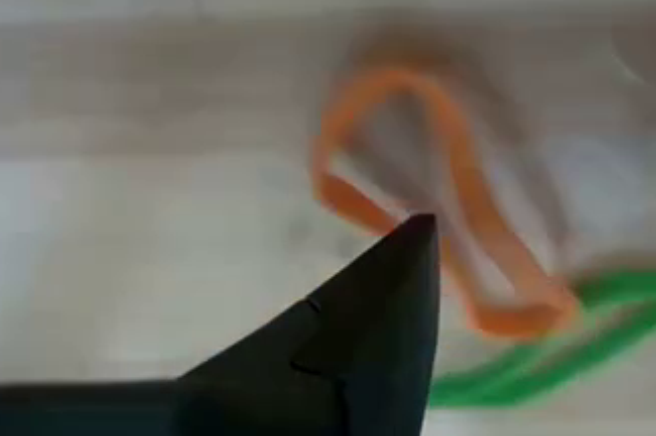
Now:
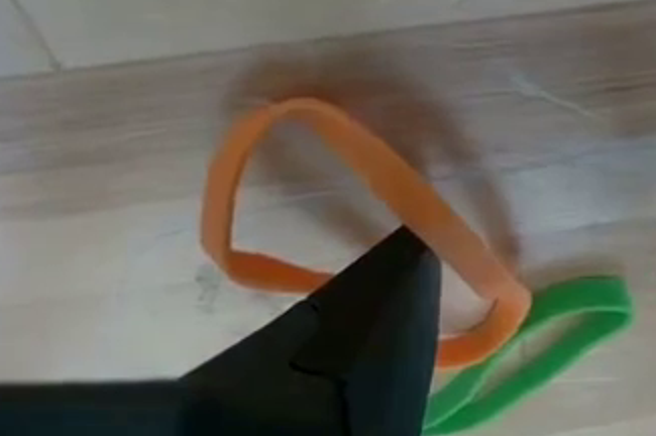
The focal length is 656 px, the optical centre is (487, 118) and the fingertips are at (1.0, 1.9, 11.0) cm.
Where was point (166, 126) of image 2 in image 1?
[287, 77]
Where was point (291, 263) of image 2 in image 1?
[383, 209]
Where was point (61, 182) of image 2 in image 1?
[186, 122]
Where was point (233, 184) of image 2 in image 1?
[335, 140]
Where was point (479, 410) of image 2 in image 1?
[533, 385]
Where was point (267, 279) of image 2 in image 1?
[364, 220]
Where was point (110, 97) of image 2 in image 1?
[242, 46]
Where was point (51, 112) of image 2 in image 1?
[190, 54]
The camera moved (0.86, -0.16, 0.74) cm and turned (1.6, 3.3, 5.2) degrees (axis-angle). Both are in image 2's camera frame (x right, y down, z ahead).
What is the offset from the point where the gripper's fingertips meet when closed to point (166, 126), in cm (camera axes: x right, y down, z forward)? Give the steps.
Match in image 1: (287, 77)
Lens distortion: small
Corrected for the turn = (287, 77) rotated by (-1.6, -3.3, -5.2) degrees = (243, 115)
Disparity in x = 243 - 166 = 77 px
Pixels from centre = 243 - 487 = -244 px
Depth = (focal length * move right - pixels from centre * move ahead) / disparity = (656 * 0.86 - (-244) * 0.74) / 77 = (564.16 - (-180.56)) / 77 = 744.72 / 77 = 9.7 cm
Right of the camera = (x - centre x) * depth / focal length = (166 - 487) * 9.7 / 656 = -4.7 cm
Down from the camera = (y - centre y) * depth / focal length = (126 - 118) * 9.7 / 656 = 0.1 cm
From the fingertips = (right, down, depth) - fingertips = (-4.7, 0.1, 9.7) - (1.0, 1.9, 11.0) = (-5.7, -1.8, -1.3) cm
Between the fingers? no
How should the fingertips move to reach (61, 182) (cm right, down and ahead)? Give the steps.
Match in image 1: (186, 122)
Lens distortion: small
Corrected for the turn = (186, 122) rotated by (-1.6, -3.3, -5.2) degrees = (141, 171)
Disparity in x = 141 - 61 = 80 px
Pixels from centre = 141 - 487 = -346 px
Depth = (focal length * move right - pixels from centre * move ahead) / disparity = (656 * 0.86 - (-346) * 0.74) / 80 = (564.16 - (-256.04)) / 80 = 820.2 / 80 = 10.3 cm
Right of the camera = (x - centre x) * depth / focal length = (61 - 487) * 10.3 / 656 = -6.7 cm
Down from the camera = (y - centre y) * depth / focal length = (182 - 118) * 10.3 / 656 = 1.0 cm
From the fingertips = (right, down, depth) - fingertips = (-6.7, 1.0, 10.3) - (1.0, 1.9, 11.0) = (-7.7, -0.9, -0.7) cm
Between the fingers? no
